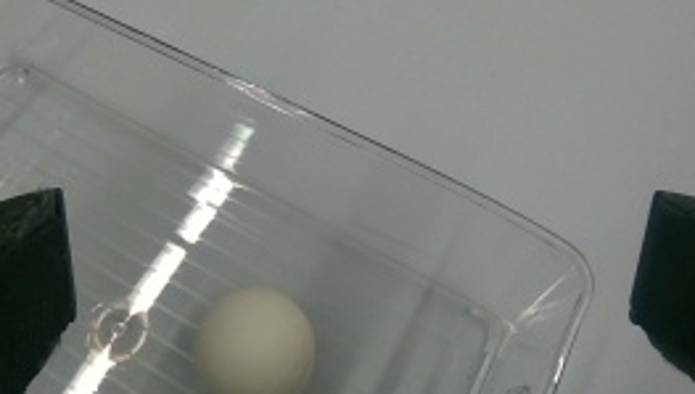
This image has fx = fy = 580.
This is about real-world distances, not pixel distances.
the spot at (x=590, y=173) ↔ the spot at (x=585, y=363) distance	82 mm
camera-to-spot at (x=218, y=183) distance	249 mm
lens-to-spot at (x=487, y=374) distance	227 mm
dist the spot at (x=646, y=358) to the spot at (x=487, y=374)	62 mm
